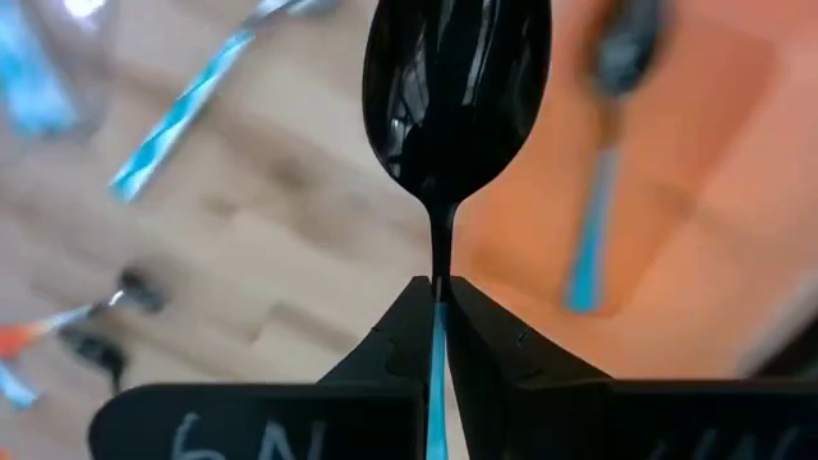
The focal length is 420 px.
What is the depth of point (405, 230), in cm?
24.3
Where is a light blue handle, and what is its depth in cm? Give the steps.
Position in the image: (583, 295)
Edges: (581, 311), (608, 149)
Apparent size = √((608 - 581)² + (311 - 149)²) = 164 px
True size ≈ 9.6 cm
Depth = focal length × true size / apparent size = 420 × 9.6 / 164 = 24.6 cm
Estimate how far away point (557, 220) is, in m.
0.232
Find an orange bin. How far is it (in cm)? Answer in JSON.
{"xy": [711, 248], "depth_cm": 22.7}
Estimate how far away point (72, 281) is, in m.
0.280
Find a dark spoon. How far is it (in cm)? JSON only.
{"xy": [458, 51], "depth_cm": 7.9}
